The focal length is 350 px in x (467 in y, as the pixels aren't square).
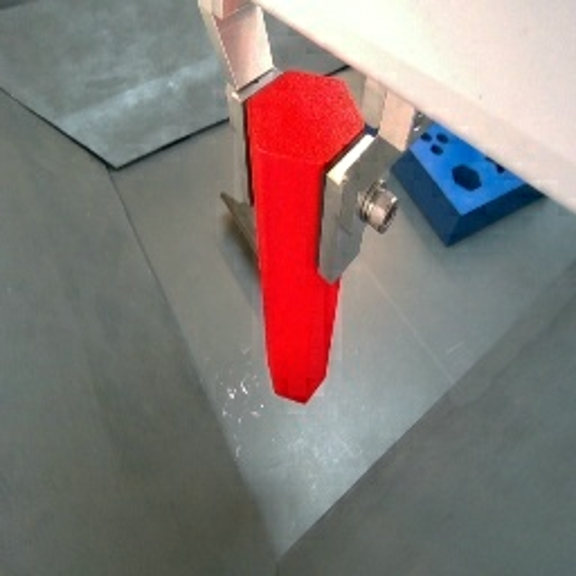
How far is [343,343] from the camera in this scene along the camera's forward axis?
17.00 inches

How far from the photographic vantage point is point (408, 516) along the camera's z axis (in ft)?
0.960

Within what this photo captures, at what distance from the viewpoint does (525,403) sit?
33.0cm

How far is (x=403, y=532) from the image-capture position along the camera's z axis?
28.3cm

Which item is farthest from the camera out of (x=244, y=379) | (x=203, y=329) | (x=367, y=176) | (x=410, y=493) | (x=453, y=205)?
(x=453, y=205)

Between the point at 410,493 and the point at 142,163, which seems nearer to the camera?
the point at 410,493

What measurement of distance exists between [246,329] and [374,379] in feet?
0.527

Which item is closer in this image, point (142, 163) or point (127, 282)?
point (127, 282)

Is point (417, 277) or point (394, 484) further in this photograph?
point (417, 277)

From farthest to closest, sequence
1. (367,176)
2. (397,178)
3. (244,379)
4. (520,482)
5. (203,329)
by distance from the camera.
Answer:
1. (397,178)
2. (203,329)
3. (244,379)
4. (520,482)
5. (367,176)

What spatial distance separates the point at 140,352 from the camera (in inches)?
14.25

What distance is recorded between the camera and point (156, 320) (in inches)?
16.05

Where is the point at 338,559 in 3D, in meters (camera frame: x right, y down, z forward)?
(0.048, 0.171, 0.292)

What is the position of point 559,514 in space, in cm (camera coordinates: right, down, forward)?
(19.1, 11.7, 24.0)

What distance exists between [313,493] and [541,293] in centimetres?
37.3

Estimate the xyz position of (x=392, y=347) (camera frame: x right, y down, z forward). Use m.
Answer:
(0.137, 0.055, 0.431)

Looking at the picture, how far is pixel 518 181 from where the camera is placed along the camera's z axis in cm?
49.9

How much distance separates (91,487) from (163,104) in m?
0.473

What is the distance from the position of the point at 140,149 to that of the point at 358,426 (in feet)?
1.515

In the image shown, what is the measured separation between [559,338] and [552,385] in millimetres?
73

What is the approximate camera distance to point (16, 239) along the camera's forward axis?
34.4cm

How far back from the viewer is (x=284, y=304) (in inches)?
6.14

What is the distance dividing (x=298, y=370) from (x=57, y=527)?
0.581 feet
